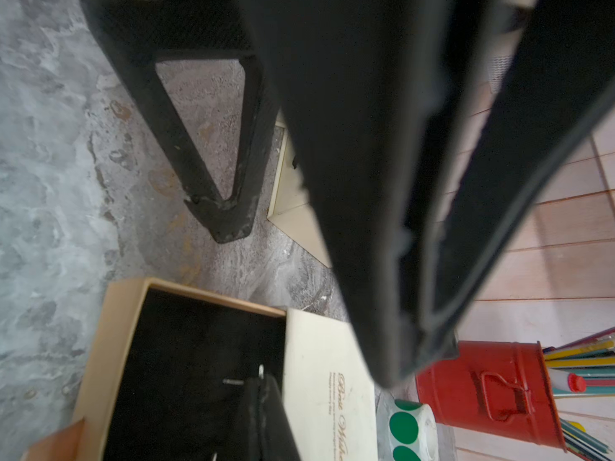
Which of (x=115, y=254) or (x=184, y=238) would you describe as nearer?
(x=115, y=254)

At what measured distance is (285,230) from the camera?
197mm

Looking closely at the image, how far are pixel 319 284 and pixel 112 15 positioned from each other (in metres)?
0.19

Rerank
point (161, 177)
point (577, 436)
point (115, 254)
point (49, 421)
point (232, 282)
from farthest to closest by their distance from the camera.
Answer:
1. point (577, 436)
2. point (232, 282)
3. point (161, 177)
4. point (115, 254)
5. point (49, 421)

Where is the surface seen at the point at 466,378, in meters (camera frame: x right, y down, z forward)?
(0.167, 0.149, 0.334)

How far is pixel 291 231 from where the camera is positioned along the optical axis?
0.20 meters

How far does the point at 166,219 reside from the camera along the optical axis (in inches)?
4.83

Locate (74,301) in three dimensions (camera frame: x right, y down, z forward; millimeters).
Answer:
(-82, 24, 87)

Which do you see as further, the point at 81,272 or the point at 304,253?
the point at 304,253

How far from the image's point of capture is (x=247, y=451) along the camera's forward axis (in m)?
0.06

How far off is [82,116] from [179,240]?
0.06 meters

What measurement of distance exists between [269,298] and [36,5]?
16.3 centimetres

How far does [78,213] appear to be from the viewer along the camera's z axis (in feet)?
0.30

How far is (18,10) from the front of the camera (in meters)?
0.09

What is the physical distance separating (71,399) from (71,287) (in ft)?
0.11

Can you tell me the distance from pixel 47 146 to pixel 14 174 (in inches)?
0.58

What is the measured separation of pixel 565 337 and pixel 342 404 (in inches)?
18.39

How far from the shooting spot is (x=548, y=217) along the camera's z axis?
1.668ft

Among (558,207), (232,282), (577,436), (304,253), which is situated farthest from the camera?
(558,207)

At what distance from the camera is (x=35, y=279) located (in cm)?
7.9

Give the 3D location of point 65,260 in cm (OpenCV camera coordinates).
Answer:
(-8.6, 1.0, 8.6)

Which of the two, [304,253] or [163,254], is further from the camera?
[304,253]

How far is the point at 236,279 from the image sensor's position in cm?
15.1
